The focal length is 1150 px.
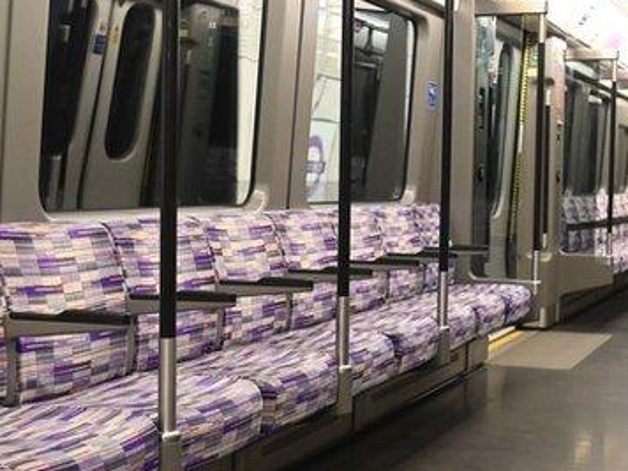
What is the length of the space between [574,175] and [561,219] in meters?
1.26

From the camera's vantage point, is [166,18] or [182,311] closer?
[166,18]

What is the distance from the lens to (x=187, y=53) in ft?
17.7

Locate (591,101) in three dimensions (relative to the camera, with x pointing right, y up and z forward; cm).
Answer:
(270, 130, 1106)

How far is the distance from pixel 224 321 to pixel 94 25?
1.28 meters

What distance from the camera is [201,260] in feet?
14.8

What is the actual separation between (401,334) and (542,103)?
11.5 feet

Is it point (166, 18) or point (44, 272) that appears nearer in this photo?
point (166, 18)

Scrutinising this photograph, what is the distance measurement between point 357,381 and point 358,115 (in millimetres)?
3057

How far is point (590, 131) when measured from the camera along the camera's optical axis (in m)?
11.0

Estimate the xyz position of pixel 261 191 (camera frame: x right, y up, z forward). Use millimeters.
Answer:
(-254, 220, 5695)

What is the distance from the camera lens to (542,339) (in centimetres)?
846

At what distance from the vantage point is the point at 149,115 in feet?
16.2

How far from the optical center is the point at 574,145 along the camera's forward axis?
1039 centimetres

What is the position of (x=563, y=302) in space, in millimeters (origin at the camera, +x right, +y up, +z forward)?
(2141, -570, 9861)

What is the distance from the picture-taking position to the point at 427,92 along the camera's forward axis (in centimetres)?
769

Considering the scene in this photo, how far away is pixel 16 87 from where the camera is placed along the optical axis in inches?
146

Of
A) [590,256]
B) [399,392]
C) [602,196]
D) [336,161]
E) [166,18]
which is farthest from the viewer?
[602,196]

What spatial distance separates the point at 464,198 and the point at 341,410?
399 centimetres

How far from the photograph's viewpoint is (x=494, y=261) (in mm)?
8685

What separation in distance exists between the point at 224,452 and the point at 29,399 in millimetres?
591

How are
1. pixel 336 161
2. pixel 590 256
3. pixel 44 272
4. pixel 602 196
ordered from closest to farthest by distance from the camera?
1. pixel 44 272
2. pixel 336 161
3. pixel 590 256
4. pixel 602 196

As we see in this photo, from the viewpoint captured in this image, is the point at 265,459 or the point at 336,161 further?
the point at 336,161
